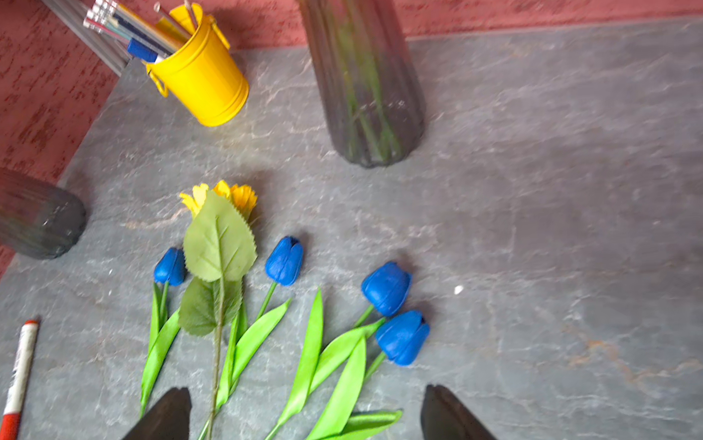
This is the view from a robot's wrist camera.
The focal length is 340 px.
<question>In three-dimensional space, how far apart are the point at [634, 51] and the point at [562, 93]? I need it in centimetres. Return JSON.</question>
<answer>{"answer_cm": 6.9}</answer>
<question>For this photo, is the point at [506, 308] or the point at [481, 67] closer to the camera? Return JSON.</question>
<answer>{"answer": "point at [506, 308]"}</answer>
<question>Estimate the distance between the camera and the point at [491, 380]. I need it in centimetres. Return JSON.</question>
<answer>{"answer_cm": 27.6}</answer>
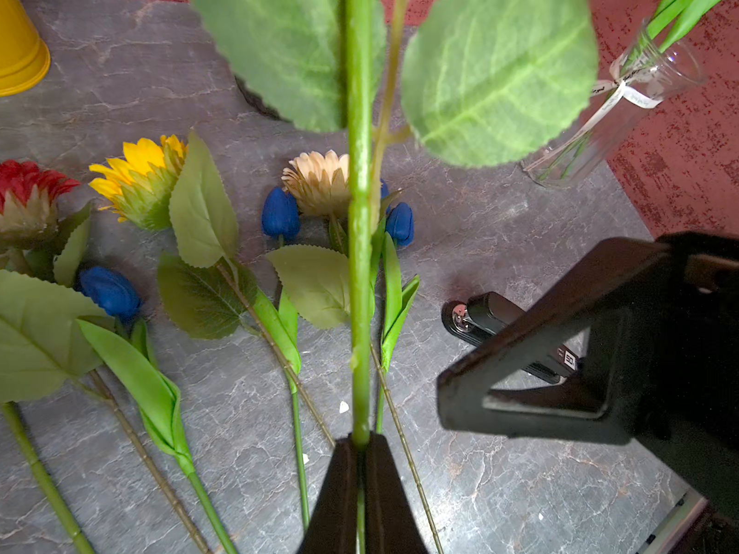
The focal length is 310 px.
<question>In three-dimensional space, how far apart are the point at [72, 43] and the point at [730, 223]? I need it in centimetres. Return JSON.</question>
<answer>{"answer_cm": 90.4}</answer>
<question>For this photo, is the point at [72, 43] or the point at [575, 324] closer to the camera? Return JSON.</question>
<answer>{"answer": "point at [575, 324]"}</answer>
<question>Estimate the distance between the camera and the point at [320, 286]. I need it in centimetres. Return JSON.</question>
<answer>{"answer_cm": 28.1}</answer>
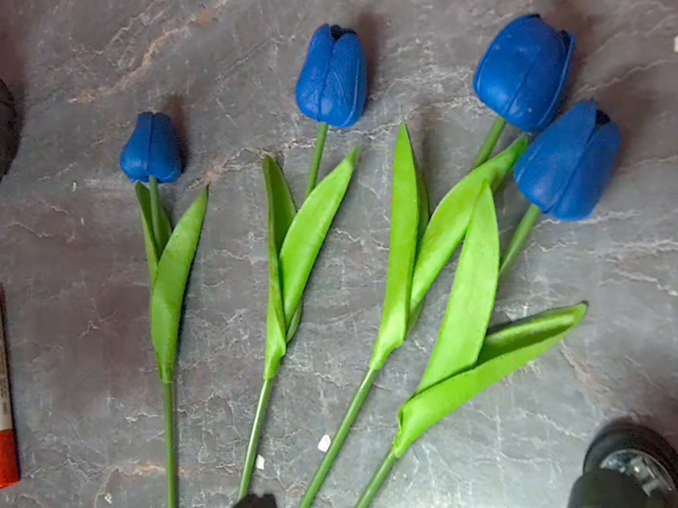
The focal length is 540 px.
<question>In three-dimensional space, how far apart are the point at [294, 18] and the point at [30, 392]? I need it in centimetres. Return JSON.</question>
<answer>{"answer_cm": 34.3}</answer>
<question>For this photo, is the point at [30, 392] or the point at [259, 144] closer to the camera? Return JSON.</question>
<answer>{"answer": "point at [259, 144]"}</answer>
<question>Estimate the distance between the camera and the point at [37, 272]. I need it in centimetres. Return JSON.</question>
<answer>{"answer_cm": 48.7}</answer>
